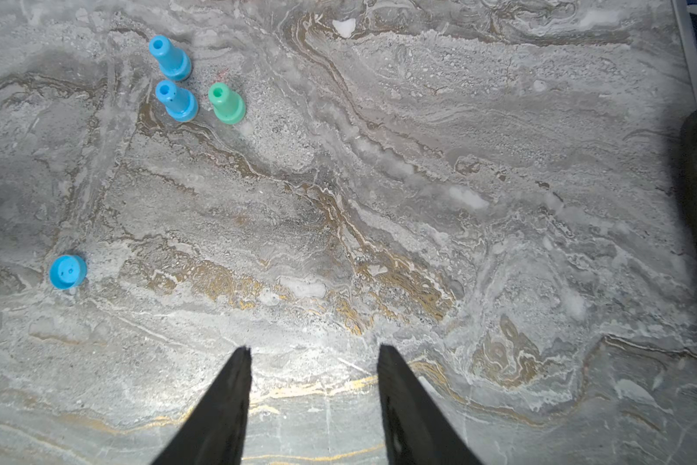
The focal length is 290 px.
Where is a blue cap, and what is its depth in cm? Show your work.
Position in the image: (66, 273)
Edges: (49, 277), (86, 265)
Size in pixels = √((86 - 49)² + (277 - 265)²) = 39 px
Real size ≈ 3.1 cm
Distance from the camera = focal length · real size / size in pixels = 290 · 3.1 / 39 = 23.1 cm
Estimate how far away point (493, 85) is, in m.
0.259
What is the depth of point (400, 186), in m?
0.251
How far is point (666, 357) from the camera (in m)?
0.228
